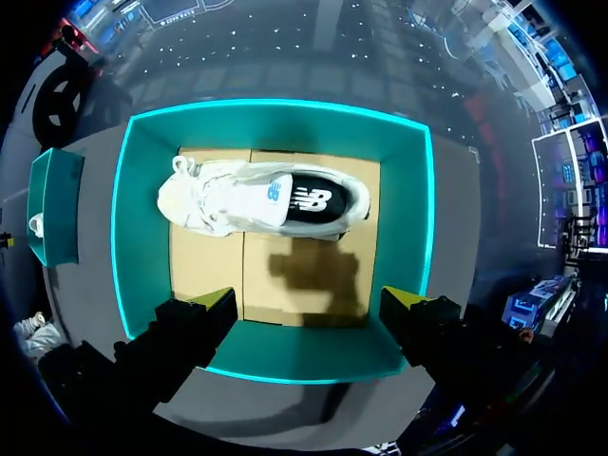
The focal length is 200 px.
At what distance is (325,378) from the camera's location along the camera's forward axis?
173 millimetres

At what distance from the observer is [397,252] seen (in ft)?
0.795

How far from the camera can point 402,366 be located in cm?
17.6

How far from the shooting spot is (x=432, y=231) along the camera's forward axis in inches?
7.07

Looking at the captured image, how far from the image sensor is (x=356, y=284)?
30.8cm

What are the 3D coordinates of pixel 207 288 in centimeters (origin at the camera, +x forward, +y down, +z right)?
(29.4, 11.6, -16.9)

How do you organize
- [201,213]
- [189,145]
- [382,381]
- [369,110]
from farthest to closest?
[382,381] > [189,145] > [201,213] > [369,110]

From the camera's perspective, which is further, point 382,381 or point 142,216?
point 382,381

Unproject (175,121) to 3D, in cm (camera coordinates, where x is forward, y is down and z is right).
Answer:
(18.9, -12.2, -16.6)

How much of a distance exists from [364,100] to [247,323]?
446 millimetres

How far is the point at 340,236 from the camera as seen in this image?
30.3cm

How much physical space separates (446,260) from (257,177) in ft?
1.228

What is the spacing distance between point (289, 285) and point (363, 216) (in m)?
0.174

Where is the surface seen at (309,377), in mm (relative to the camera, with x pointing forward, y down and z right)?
(174, 177, 1)

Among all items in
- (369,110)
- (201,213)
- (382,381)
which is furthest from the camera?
(382,381)

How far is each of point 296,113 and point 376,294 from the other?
27.5cm

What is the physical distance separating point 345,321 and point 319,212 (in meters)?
0.193

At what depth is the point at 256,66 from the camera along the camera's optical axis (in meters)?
0.309

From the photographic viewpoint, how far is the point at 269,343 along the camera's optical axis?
0.793 feet

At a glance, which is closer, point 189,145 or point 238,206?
point 238,206

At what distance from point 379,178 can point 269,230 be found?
0.207m

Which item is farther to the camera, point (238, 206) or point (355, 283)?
point (355, 283)

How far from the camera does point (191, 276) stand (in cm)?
29.2
